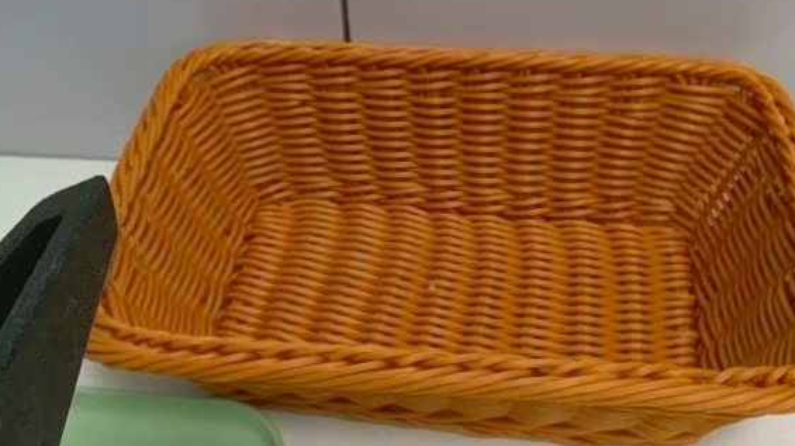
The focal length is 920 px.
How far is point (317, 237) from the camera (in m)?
0.478
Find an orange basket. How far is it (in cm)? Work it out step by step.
Location: (463, 241)
Endpoints: (468, 432), (482, 51)
Apparent size = sqrt((482 - 468)^2 + (432 - 51)^2) = 381 px
Actual size: about 18.2 cm
Distance = focal length * actual size / apparent size = 920 * 18.2 / 381 = 43.9 cm
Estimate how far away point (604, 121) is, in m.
0.451
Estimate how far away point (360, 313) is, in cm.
44.3
